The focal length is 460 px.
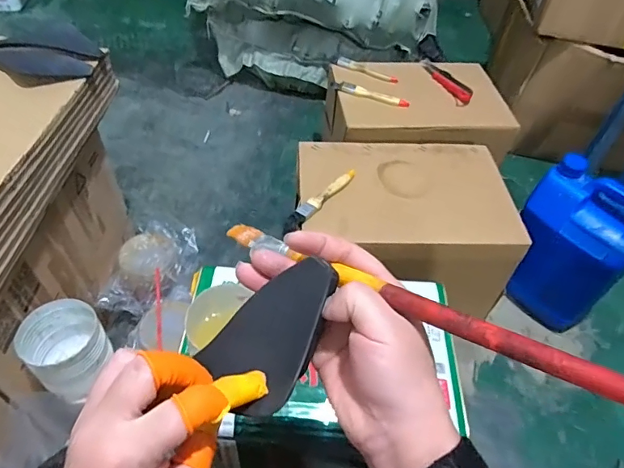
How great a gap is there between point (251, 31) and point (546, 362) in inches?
51.21

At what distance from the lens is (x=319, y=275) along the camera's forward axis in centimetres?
27.4

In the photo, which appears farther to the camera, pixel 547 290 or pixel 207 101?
pixel 207 101

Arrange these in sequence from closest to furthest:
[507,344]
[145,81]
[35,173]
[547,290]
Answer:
[507,344], [35,173], [547,290], [145,81]

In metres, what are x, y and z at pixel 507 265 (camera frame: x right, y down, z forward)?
(0.309, 0.049, 0.729)

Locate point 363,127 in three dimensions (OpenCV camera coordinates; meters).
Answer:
(0.100, -0.208, 0.888)

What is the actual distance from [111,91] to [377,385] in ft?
2.262

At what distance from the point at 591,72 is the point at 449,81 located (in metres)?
0.317

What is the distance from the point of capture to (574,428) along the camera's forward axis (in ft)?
2.506

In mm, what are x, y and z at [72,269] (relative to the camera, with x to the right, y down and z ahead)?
(-364, 53, 694)

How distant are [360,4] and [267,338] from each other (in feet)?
3.308

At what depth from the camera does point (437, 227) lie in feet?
2.321

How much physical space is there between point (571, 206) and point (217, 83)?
1011 millimetres

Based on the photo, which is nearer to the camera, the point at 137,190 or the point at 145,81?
the point at 137,190

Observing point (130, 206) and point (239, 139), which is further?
point (239, 139)

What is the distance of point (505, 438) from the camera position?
28.84 inches

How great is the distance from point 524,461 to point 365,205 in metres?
0.473

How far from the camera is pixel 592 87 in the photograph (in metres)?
1.003

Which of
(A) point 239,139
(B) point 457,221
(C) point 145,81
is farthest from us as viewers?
(C) point 145,81

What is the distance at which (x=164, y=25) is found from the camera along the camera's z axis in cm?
153.3

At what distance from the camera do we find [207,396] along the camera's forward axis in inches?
9.50

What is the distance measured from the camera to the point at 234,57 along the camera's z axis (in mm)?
1354

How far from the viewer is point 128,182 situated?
3.537ft
